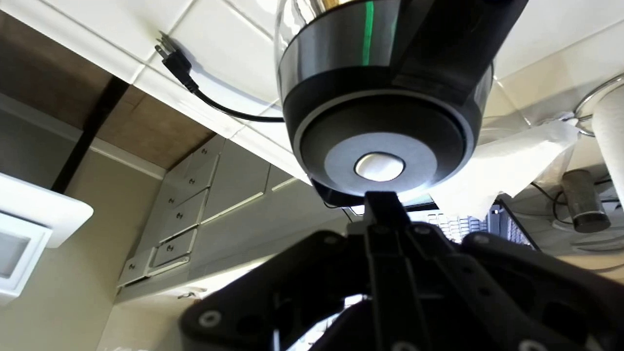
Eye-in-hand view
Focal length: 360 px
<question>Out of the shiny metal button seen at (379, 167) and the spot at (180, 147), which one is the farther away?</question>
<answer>spot at (180, 147)</answer>
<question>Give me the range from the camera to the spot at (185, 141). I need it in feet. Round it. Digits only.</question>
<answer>7</answer>
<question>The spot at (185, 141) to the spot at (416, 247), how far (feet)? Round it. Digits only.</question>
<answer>7</answer>
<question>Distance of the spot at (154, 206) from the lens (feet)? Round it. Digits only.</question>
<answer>8</answer>
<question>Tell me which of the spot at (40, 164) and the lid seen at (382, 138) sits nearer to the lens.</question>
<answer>lid seen at (382, 138)</answer>
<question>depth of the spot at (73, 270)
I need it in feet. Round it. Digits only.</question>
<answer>7</answer>
